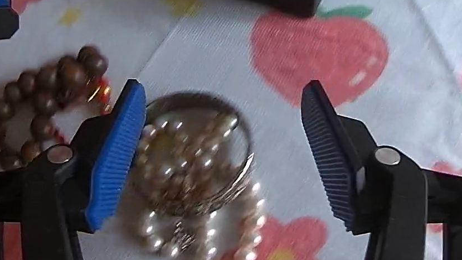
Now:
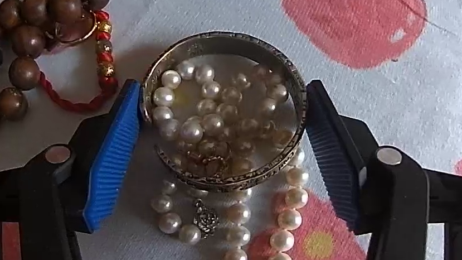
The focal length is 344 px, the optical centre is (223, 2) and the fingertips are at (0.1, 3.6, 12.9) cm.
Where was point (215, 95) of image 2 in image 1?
[184, 142]
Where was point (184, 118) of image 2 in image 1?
[158, 161]
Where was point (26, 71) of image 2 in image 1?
[44, 127]
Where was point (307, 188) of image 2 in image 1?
[265, 212]
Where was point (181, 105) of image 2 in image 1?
[156, 151]
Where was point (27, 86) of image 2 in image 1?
[45, 138]
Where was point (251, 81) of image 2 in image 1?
[212, 130]
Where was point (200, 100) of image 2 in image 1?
[172, 147]
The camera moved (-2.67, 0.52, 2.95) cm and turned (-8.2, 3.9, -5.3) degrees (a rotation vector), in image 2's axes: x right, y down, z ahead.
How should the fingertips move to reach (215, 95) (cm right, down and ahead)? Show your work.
Same point in image 1: (184, 142)
Lens distortion: noticeable, but triangulation still works here
Without the rotation = (184, 142) rotated by (8.2, -3.9, 5.3) degrees = (152, 84)
Disparity in x = 152 − 215 = -63 px
Pixels from centre = 152 − 223 = -71 px
Depth = (focal length × move right − pixels from centre × move ahead) / disparity = (344 × (-2.67) − (-71) × 2.95) / (-63) = (-918.48 − (-209.45)) / (-63) = -709.03 / (-63) = 11.3 cm
Right of the camera = (x − centre x) × depth / focal length = (215 − 223) × 11.3 / 344 = -0.3 cm
Down from the camera = (y − centre y) × depth / focal length = (95 − 2) × 11.3 / 344 = 3.1 cm
Offset = (right, down, depth) − fingertips = (-0.3, 3.1, 11.3) − (0.1, 3.6, 12.9) = (-0.4, -0.5, -1.6) cm
Would closing now pinch that exact spot? yes
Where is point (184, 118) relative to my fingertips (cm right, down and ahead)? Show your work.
Same point in image 1: (158, 161)
Lens distortion: too large to triangulate
Depth ≈ 11.4 cm
Right of the camera ≈ -1.4 cm
Down from the camera ≈ 4.0 cm
Offset = (right, down, depth) − fingertips = (-1.4, 4.0, 11.4) − (0.1, 3.6, 12.9) = (-1.5, 0.4, -1.5) cm
Would closing now pinch that exact spot? yes
